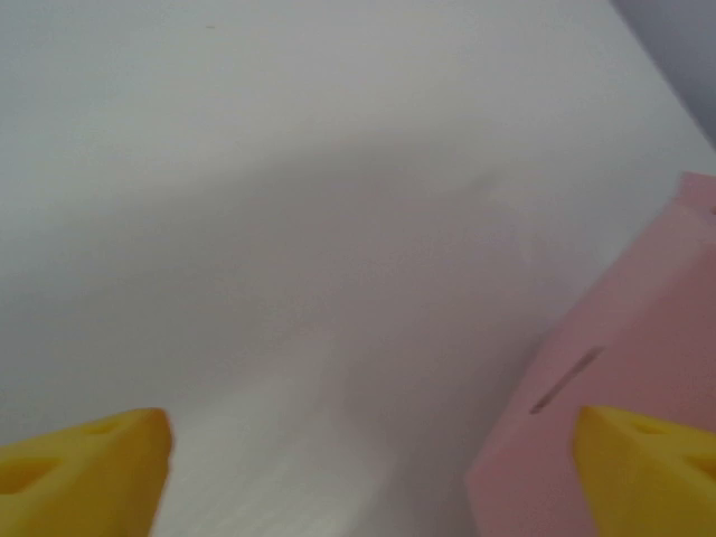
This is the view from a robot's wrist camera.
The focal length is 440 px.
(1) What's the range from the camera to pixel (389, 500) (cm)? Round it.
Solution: Roughly 19 centimetres
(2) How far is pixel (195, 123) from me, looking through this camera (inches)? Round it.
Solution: Roughly 8 inches
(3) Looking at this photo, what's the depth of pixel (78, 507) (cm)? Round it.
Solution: Roughly 7 centimetres
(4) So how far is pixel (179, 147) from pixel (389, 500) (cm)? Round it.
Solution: Roughly 18 centimetres
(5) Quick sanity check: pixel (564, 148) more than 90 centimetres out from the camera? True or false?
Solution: False
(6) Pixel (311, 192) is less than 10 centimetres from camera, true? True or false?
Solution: False
